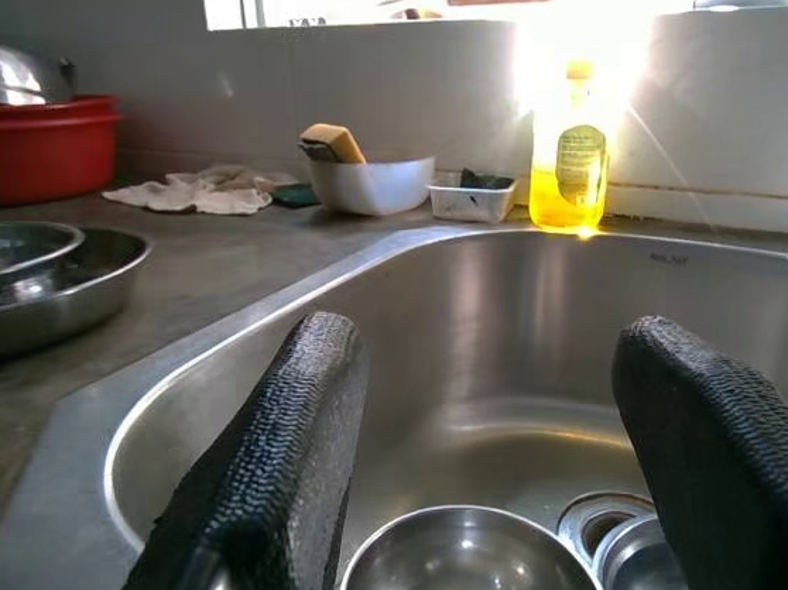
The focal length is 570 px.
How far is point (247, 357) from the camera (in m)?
0.316
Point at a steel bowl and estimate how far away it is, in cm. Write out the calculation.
Position in the image: (469, 573)
Endpoints: (346, 567), (589, 567)
Size in the image = 589 - 346 = 243 px
Actual size ≈ 14.4 cm
Distance from the camera = focal length · actual size / size in the image = 570 · 14.4 / 243 = 33.8 cm
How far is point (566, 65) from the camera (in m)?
0.504
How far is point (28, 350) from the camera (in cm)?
29.0
